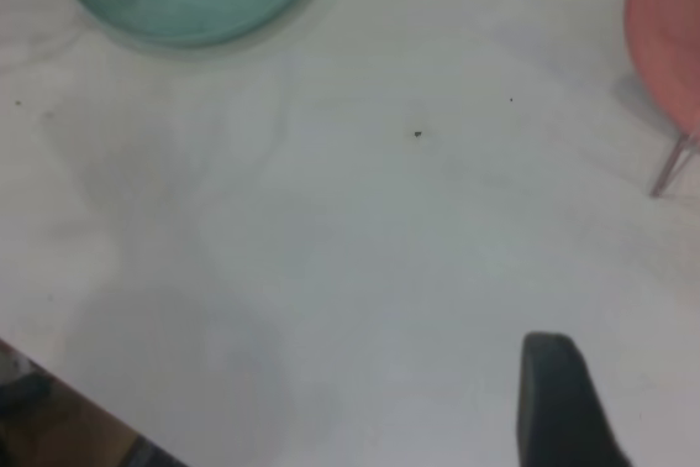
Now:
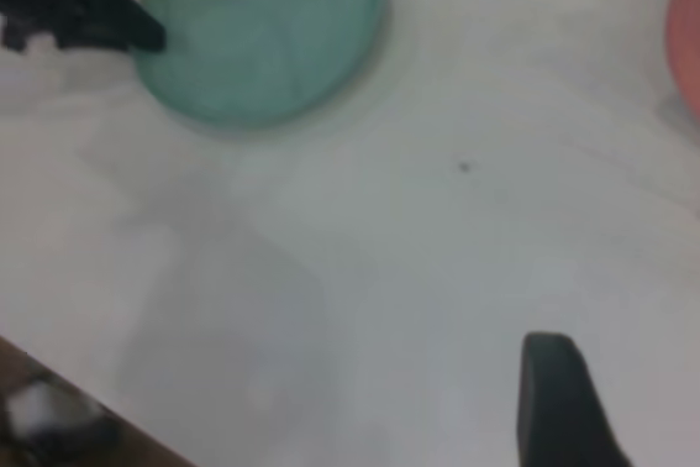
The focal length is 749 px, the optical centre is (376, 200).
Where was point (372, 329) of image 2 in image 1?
[319, 295]
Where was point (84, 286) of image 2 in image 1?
[20, 242]
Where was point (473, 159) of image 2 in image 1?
[428, 129]
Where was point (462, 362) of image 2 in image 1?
[408, 331]
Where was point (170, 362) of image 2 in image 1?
[110, 323]
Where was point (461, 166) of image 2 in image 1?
[416, 135]
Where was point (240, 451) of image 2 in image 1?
[179, 415]
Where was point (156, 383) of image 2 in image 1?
[94, 344]
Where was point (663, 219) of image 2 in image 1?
[612, 196]
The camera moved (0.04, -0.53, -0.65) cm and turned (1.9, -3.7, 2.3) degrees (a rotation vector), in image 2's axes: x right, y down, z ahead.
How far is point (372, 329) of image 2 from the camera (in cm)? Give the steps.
Match in image 1: (319, 295)
Lens distortion: small
Corrected for the turn = (319, 295) rotated by (-1.9, 3.7, -2.3) degrees = (372, 321)
Disparity in y = 321 − 329 = -8 px, too small to triangulate
Depth ≈ 46.3 cm
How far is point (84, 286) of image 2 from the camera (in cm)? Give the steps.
Match in image 1: (20, 242)
Lens distortion: small
Corrected for the turn = (20, 242) rotated by (-1.9, 3.7, -2.3) degrees = (79, 278)
Disparity in y = 278 − 286 = -8 px, too small to triangulate
Depth ≈ 52.2 cm
